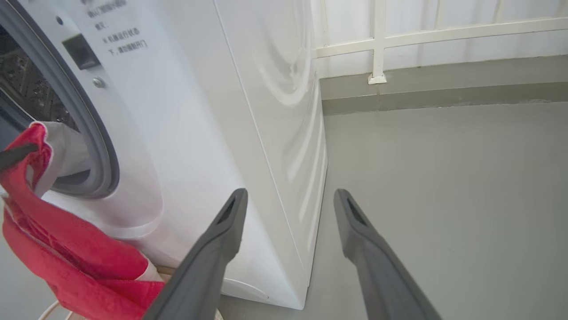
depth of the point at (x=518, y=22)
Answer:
74.5 cm
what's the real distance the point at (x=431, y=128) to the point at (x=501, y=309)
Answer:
59.1 cm
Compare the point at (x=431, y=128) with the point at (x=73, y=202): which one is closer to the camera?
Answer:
The point at (x=73, y=202)
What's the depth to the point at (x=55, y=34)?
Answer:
15.3 cm
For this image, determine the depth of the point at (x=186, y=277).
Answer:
6.2 cm
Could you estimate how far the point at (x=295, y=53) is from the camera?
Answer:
34.4 cm
